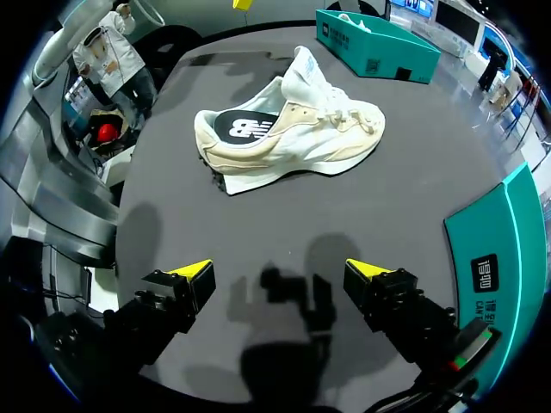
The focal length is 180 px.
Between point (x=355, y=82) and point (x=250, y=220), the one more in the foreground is point (x=250, y=220).
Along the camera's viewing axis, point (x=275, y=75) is 396 mm out.
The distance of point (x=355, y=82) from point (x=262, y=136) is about 332 mm.
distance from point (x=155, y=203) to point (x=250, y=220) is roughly 191 mm
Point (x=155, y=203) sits 283 mm from the camera.
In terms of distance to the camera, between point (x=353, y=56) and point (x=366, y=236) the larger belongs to point (x=353, y=56).
